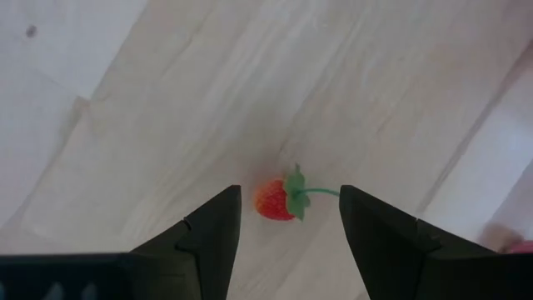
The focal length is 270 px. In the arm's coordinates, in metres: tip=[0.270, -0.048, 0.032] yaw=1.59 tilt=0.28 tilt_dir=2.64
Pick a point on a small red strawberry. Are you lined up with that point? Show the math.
Small red strawberry: at (277, 200)
Going straight down, the gripper lands at: (280, 183)
Gap right in the picture ≈ -0.002 m
Gap up in the picture ≈ -0.008 m
Picture right, in the arm's axes = (cos(yaw), sin(yaw)) = (cos(1.59), sin(1.59)) = (-0.019, 1.000)
Picture up, in the arm's axes = (-sin(yaw), cos(yaw)) = (-1.000, -0.019)
Move = gap right × picture right + gap up × picture up = -0.002 × (-0.019, 1.000) + (-0.008) × (-1.000, -0.019) = (0.008, -0.002) m
Goal = tip + move = (0.270, -0.048) + (0.008, -0.002) = (0.278, -0.050) m
Length of the move = √(0.008² + (-0.002)²) = 0.008 m
Lined up (within 0.02 m)? 0.008 < 0.02, so yes
